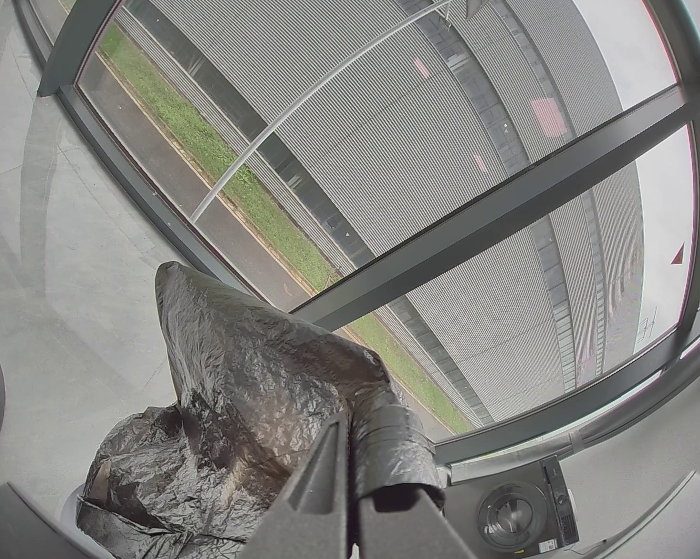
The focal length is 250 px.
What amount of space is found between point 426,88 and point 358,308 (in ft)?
2.101

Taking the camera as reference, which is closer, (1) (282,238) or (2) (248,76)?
(2) (248,76)

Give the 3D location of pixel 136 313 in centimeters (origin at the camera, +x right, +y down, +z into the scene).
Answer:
(-60.6, 9.3, 55.8)

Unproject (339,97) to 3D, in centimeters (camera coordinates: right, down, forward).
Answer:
(-2.6, -46.9, 55.2)

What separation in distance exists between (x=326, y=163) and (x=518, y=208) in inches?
20.89

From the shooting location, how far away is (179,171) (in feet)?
2.357

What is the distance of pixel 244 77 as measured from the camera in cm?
53.9

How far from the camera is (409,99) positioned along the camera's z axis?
53.4cm

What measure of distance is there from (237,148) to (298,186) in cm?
23.4

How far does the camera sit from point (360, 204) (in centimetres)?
70.5

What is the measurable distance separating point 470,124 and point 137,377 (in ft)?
3.557

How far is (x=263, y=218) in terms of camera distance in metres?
0.787

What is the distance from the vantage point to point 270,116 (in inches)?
23.53

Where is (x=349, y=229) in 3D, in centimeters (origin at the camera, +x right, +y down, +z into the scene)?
(-0.3, -15.5, 76.5)

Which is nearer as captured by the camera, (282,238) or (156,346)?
(156,346)

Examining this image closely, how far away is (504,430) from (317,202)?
1.983m

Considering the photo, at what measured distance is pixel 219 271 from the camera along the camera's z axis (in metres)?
0.848

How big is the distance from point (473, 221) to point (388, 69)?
17.86 inches

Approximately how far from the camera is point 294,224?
2.576 feet

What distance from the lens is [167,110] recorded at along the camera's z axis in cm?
60.0

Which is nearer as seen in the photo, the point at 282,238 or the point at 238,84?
the point at 238,84
